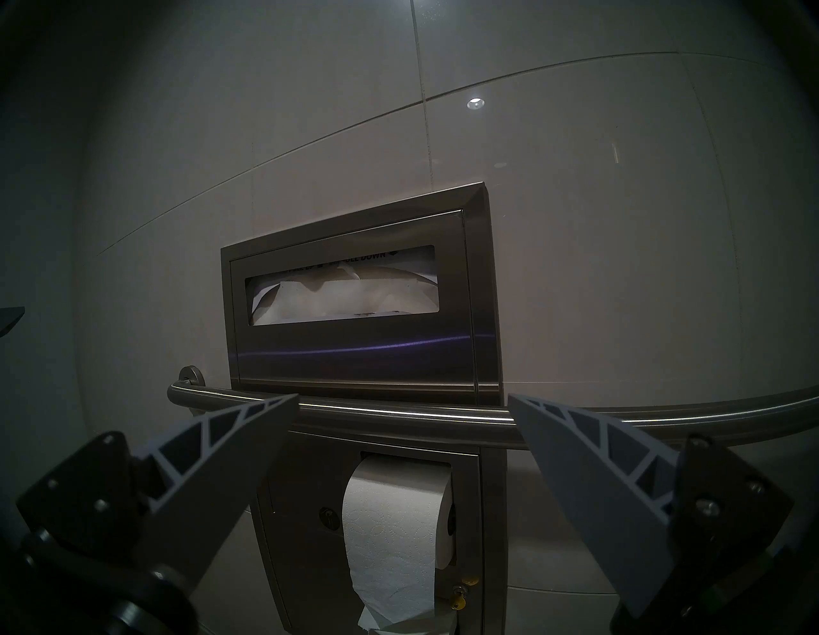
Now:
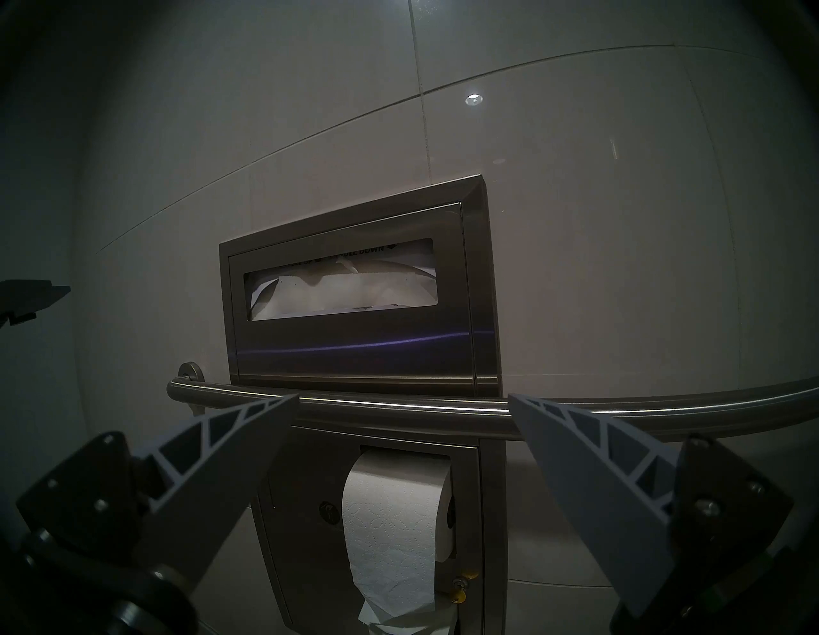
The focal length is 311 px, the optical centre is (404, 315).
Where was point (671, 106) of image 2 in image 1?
[674, 114]
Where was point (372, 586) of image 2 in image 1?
[372, 592]
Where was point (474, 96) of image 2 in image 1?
[475, 100]
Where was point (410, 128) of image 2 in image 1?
[413, 135]
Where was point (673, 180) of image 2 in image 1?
[676, 188]
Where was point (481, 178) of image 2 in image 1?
[483, 185]
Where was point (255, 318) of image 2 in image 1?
[256, 323]
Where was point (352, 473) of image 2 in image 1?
[353, 479]
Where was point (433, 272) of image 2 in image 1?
[434, 278]
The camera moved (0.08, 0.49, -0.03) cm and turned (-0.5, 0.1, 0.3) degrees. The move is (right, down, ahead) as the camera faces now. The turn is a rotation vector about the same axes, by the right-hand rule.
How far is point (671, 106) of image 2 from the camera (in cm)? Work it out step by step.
Match in image 1: (674, 114)
Lens distortion: too large to triangulate
Depth ≈ 24.3 cm
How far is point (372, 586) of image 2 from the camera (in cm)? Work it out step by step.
Match in image 1: (372, 592)
Lens distortion: too large to triangulate
Depth ≈ 33.2 cm
